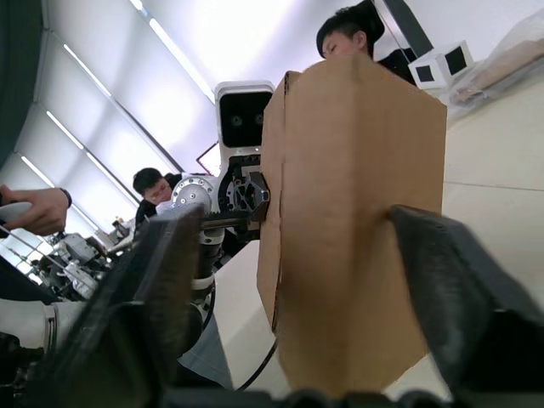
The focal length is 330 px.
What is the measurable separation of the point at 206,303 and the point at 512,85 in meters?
0.584

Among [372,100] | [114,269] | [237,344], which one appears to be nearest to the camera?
[114,269]

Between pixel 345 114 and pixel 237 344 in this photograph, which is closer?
pixel 345 114

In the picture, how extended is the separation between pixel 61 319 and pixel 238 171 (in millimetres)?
272

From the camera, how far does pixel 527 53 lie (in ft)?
1.806

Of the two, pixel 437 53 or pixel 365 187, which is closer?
pixel 365 187

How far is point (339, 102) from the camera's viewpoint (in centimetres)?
9.5

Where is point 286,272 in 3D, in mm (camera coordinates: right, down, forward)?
(4, 23, 107)

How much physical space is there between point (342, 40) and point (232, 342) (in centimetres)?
106.4

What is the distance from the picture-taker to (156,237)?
0.254 feet

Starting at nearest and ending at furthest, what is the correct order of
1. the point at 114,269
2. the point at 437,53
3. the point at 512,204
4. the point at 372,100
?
the point at 114,269, the point at 372,100, the point at 512,204, the point at 437,53

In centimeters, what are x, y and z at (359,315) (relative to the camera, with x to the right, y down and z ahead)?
(2.4, 3.3, 9.6)

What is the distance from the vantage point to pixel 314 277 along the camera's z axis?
0.320 ft

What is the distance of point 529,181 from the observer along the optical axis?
0.354 m

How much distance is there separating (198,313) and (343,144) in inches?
13.25

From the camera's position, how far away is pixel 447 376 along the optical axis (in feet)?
0.250

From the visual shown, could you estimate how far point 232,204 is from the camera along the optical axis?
0.791ft

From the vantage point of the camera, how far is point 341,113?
9.4 cm

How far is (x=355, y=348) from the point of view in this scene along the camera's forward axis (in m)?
0.096

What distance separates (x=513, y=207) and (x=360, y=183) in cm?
32.8

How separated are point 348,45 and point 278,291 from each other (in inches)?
48.19

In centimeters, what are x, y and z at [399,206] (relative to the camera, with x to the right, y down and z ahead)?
(3.7, 0.2, 9.8)

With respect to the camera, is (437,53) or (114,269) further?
(437,53)
